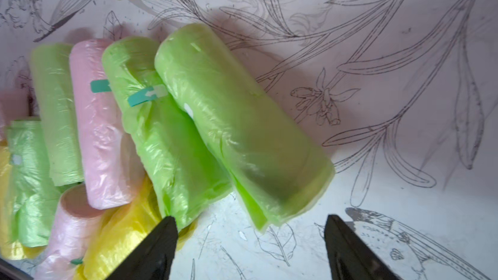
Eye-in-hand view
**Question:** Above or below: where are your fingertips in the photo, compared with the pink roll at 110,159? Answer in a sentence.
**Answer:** In the photo, the fingertips are below the pink roll at 110,159.

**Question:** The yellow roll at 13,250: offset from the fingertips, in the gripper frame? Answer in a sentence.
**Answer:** You'd move 282 millimetres to the left, 155 millimetres down and 81 millimetres forward.

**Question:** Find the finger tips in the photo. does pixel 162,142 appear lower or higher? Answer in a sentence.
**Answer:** Pixel 162,142 is higher in the photo.

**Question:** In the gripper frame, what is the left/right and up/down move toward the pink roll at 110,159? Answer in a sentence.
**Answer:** It's 121 millimetres to the left and 23 millimetres down in the gripper's frame.

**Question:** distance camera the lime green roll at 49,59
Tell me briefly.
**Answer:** Roughly 198 millimetres.

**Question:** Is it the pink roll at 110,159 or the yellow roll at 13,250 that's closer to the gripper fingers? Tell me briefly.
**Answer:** The pink roll is the nearer one.

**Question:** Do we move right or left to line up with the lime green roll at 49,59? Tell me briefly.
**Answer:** Looks like left.

